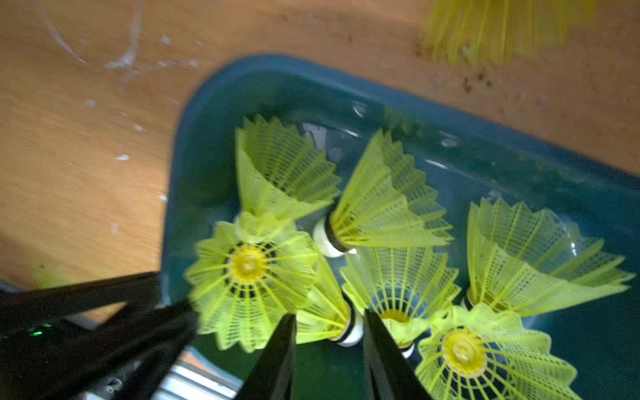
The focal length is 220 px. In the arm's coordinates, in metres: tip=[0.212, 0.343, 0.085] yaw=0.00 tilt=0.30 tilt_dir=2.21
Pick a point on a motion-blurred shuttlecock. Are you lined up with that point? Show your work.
Motion-blurred shuttlecock: at (485, 359)
Spot straight below the gripper: (338, 258)
Error right in the picture: about 0.092 m
Error up in the picture: about -0.048 m
Picture right, in the arm's axes = (cos(yaw), sin(yaw)) = (cos(0.00), sin(0.00)) = (1.000, 0.000)
Picture up, in the arm's axes = (-sin(yaw), cos(yaw)) = (0.000, 1.000)
Move = error right * picture right + error up * picture up = 0.092 * (1.000, 0.000) + (-0.048) * (0.000, 1.000) = (0.092, -0.048) m
New position = tip + move = (0.212, 0.343) + (0.092, -0.048) = (0.304, 0.295) m
Length of the move = sqrt(0.092^2 + (-0.048)^2) = 0.104 m
Lined up (within 0.02 m)? 0.104 >= 0.02, so no
